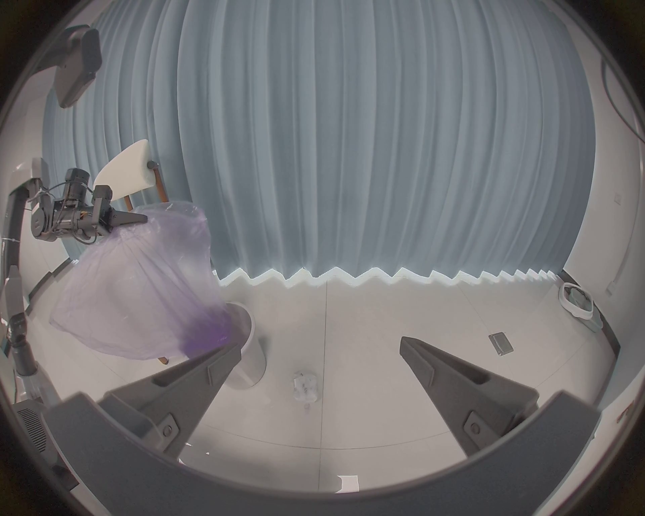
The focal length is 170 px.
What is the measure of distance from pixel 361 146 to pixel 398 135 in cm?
16.5

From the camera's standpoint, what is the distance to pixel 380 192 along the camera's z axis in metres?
0.675

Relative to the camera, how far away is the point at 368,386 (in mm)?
466

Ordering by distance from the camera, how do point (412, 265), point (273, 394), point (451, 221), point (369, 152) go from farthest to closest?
point (412, 265)
point (451, 221)
point (369, 152)
point (273, 394)

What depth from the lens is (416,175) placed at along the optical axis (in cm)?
59.6

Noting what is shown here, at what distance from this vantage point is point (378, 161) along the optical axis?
0.595 meters

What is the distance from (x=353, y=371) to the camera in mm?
508

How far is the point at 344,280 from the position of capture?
88.1 cm

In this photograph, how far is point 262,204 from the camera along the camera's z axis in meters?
0.775

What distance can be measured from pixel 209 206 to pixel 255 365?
0.707 m

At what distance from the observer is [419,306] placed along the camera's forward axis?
707mm

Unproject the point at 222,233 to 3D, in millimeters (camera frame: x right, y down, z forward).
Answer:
(-512, -131, 822)

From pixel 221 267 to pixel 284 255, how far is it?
385 mm

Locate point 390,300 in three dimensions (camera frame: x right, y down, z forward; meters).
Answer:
(0.312, 0.190, 0.751)

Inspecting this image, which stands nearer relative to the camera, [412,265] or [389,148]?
[389,148]

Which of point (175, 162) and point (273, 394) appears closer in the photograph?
point (273, 394)

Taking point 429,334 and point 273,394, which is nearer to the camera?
point 273,394

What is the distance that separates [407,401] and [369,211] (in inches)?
27.81

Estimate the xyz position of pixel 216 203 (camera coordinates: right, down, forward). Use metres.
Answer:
(-0.498, -0.264, 0.733)

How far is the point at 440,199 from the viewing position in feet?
2.132

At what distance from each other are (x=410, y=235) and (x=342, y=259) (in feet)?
1.192

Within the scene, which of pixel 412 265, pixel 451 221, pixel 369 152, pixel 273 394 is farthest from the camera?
pixel 412 265

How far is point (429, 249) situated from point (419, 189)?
0.322 meters
